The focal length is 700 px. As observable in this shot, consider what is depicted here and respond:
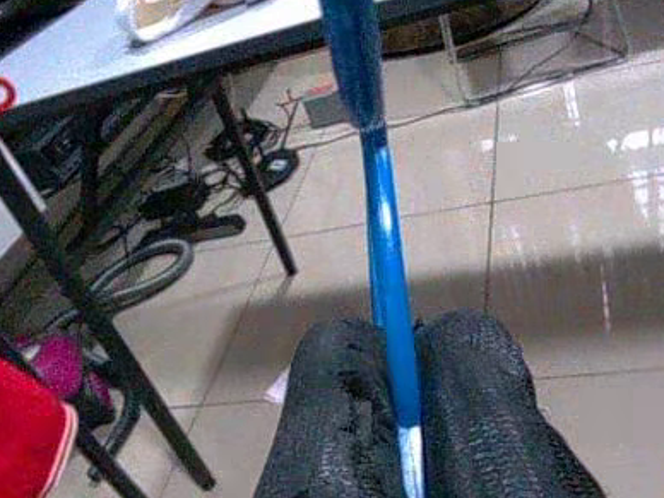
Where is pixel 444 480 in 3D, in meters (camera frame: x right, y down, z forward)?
(0.011, 0.022, 0.064)

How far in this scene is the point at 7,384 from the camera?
1.577 feet

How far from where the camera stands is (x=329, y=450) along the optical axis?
0.210 feet

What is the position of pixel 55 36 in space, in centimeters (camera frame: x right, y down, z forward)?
(-36.4, -27.9, 94.8)

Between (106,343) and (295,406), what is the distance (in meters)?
0.949

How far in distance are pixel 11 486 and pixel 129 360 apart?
51.9 centimetres

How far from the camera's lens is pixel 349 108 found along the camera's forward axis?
9.6cm

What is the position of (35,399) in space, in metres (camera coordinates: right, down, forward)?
(-0.211, 0.107, 0.492)

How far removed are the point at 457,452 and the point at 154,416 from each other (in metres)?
1.053

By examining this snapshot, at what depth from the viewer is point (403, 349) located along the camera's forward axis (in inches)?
3.23

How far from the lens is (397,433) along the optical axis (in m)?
0.072

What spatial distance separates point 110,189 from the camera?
1.030 metres

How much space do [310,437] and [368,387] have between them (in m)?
0.010

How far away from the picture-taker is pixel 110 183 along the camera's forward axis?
1.029 metres

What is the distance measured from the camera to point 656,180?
1420 mm

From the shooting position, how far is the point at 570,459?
65mm
